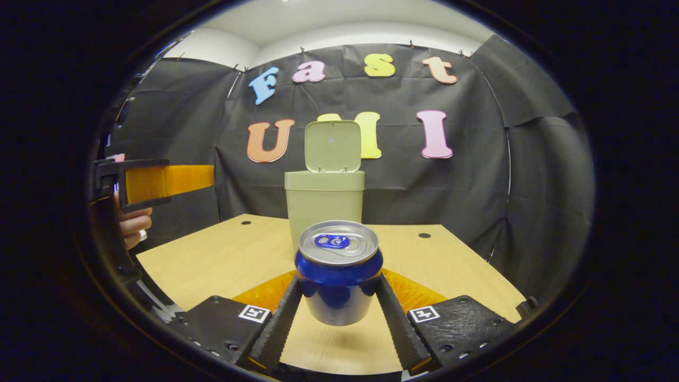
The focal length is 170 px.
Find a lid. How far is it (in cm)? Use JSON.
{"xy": [331, 136], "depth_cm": 53.4}
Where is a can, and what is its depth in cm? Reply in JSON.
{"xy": [338, 258], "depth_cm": 9.8}
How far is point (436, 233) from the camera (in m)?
0.674
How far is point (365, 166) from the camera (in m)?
0.859
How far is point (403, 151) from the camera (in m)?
0.791
